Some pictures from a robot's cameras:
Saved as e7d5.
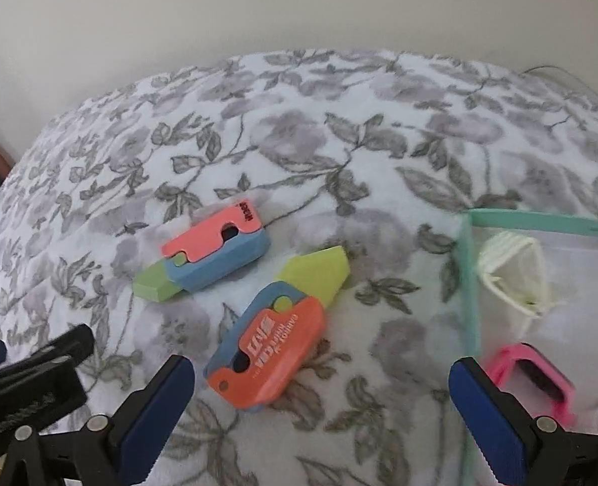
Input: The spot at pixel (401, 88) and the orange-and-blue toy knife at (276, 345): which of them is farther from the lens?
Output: spot at pixel (401, 88)
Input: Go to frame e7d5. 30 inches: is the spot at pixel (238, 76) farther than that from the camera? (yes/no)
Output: No.
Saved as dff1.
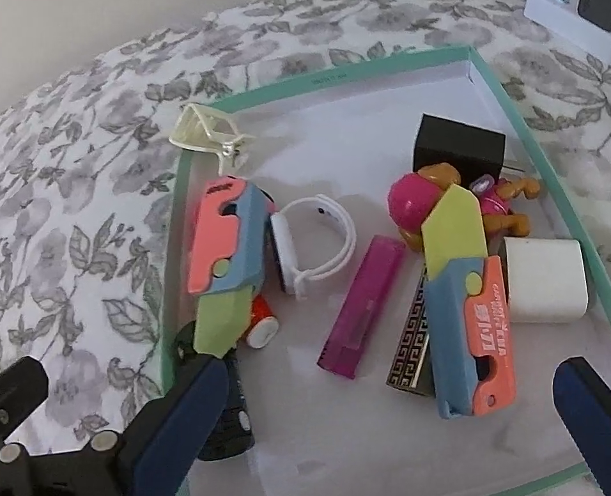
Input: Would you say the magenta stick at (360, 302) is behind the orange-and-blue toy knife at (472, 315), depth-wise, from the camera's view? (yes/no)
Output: Yes.
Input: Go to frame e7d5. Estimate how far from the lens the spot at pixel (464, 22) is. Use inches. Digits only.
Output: 10.8
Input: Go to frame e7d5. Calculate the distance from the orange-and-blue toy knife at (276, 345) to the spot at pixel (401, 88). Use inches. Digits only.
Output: 10.6
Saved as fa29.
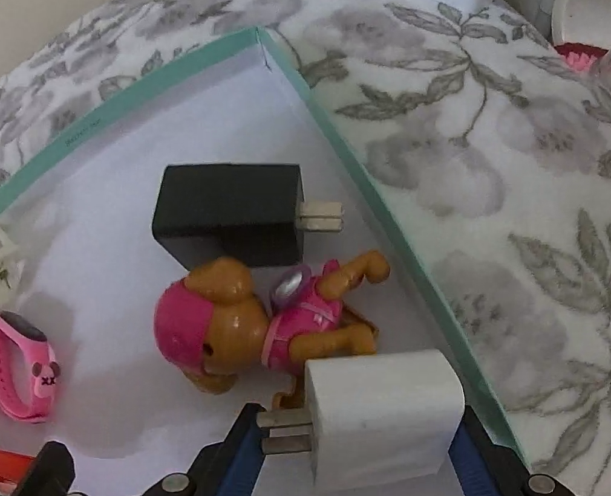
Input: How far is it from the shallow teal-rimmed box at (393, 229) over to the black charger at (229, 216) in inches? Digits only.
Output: 2.2
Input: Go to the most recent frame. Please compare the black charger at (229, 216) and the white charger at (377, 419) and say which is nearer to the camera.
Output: white charger
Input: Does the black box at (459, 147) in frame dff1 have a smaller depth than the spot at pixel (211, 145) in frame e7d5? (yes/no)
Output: Yes.
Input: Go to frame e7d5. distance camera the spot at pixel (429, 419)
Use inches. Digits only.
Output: 5.1
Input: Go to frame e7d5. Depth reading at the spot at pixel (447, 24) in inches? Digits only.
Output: 11.3
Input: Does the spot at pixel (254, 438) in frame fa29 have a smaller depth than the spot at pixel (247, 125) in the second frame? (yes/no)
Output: Yes.
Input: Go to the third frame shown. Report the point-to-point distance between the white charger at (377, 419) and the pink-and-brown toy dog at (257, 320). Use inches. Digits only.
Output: 2.0
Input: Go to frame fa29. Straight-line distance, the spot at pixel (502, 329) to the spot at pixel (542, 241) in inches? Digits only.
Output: 1.9
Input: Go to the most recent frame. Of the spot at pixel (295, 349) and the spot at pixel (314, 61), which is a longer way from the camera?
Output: spot at pixel (314, 61)
